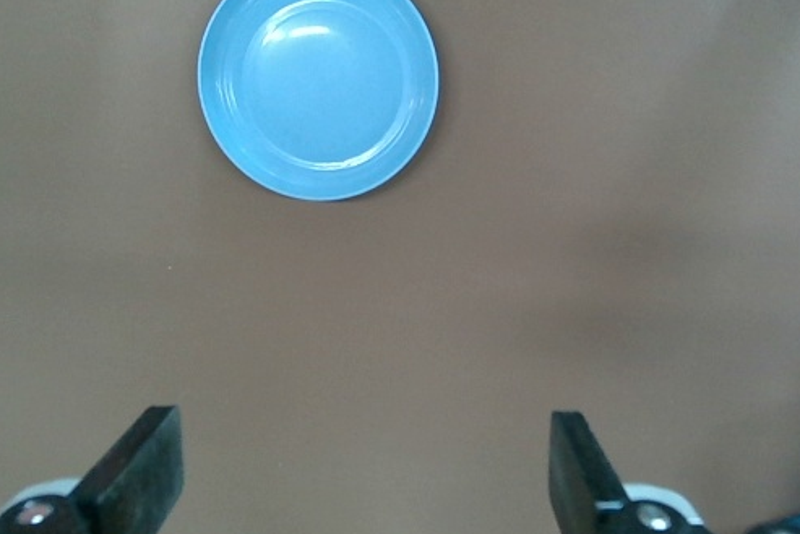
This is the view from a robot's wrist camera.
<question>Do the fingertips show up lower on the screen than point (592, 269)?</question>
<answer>Yes.</answer>
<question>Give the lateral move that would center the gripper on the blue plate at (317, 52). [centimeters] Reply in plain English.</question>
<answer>The lateral move that lines the hand up with the blue plate is 6.7 centimeters left.</answer>
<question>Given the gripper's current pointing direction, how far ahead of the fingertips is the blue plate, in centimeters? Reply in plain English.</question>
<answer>The along-axis distance from the fingertips to the blue plate works out to 38.6 centimeters.</answer>
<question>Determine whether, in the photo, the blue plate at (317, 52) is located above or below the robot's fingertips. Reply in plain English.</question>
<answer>The blue plate at (317, 52) appears above the robot's fingertips in the photo.</answer>
